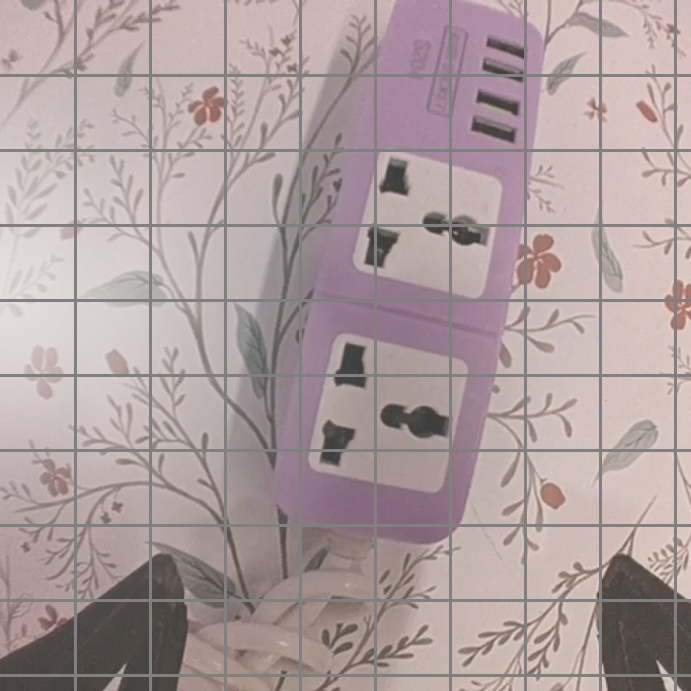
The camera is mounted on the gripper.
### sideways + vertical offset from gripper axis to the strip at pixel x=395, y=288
right 1 millimeter and up 48 millimeters

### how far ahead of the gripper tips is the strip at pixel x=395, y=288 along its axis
52 millimeters

